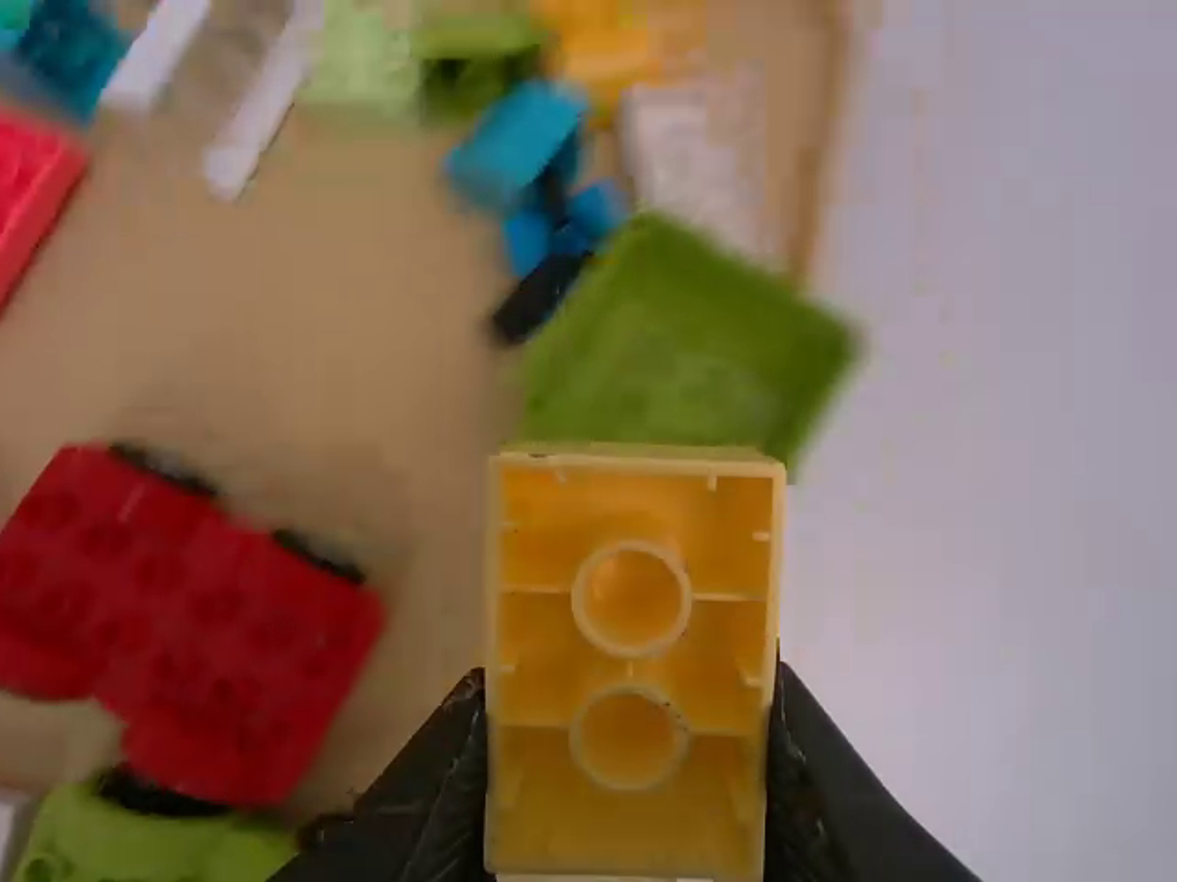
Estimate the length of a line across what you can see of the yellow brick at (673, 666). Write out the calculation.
Physical span ≈ 3.3 cm
Edges: (486, 661), (775, 669)
Apparent span = √((775 - 486)² + (669 - 661)²) = 289 px
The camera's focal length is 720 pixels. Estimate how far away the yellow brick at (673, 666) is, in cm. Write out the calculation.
Distance from the camera = focal length · physical span / apparent span = 720 · 3.3 / 289 = 8.2 cm
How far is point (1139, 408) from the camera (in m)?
0.212
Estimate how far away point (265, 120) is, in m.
0.221
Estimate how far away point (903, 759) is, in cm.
19.2
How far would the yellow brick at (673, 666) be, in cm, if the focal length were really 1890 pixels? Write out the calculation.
Distance from the camera = focal length · physical span / apparent span = 1890 · 3.3 / 289 = 21.6 cm
